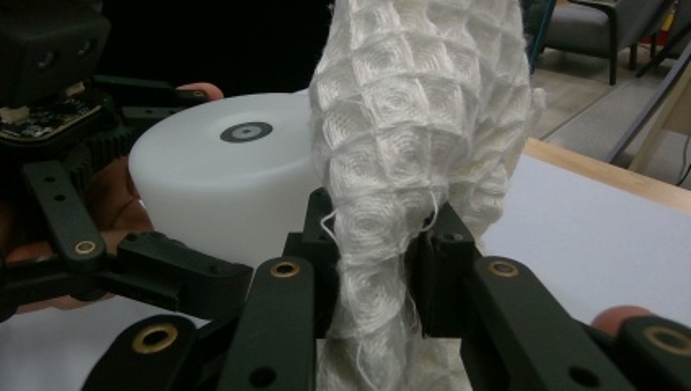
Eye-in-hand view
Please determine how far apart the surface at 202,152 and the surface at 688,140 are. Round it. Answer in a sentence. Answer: A straight line from the surface at 202,152 to the surface at 688,140 would be 171 centimeters long.
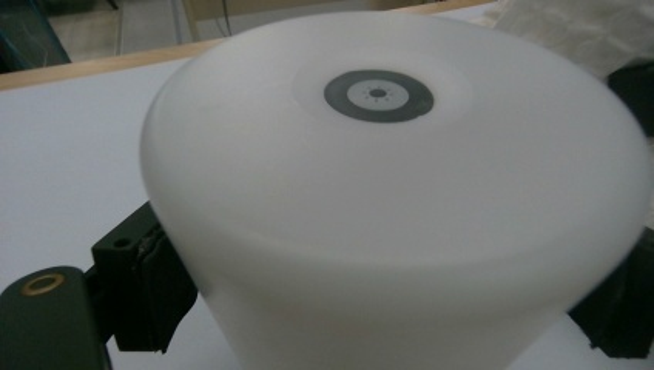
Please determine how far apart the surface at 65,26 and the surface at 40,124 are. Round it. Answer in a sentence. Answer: A straight line from the surface at 65,26 to the surface at 40,124 would be 287 centimeters long.
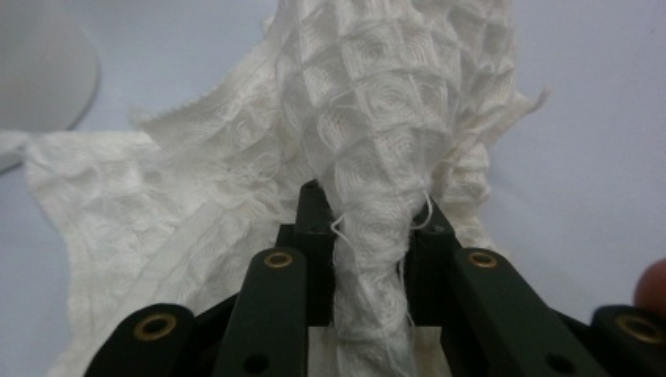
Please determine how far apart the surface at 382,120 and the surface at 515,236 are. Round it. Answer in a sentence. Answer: A straight line from the surface at 382,120 to the surface at 515,236 would be 10 centimeters long.
